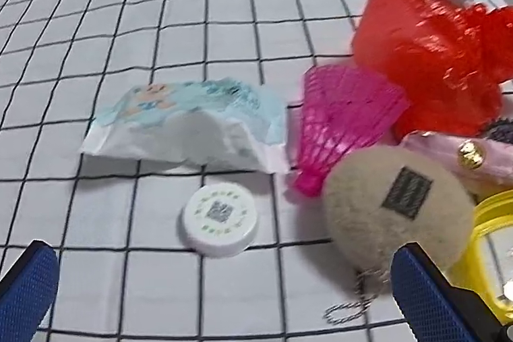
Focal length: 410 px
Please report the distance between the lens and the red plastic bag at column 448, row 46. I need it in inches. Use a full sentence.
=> The red plastic bag at column 448, row 46 has a depth from the camera of 7.7 in.
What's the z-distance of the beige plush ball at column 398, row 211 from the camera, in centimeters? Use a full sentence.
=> The range from the camera to the beige plush ball at column 398, row 211 is 16.2 cm.
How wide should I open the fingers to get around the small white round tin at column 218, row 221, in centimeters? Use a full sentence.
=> The width of the small white round tin at column 218, row 221 is 3.9 cm.
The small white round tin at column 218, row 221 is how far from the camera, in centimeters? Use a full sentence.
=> Seen from the camera, the small white round tin at column 218, row 221 lies at a depth of 20.2 cm.
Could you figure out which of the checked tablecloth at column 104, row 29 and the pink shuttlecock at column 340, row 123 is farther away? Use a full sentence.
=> Comparing the checked tablecloth at column 104, row 29 with the pink shuttlecock at column 340, row 123, the object at greater depth is the checked tablecloth.
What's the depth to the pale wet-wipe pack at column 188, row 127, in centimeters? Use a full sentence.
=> From the viewpoint of this photo, the pale wet-wipe pack at column 188, row 127 is 21.3 cm away.
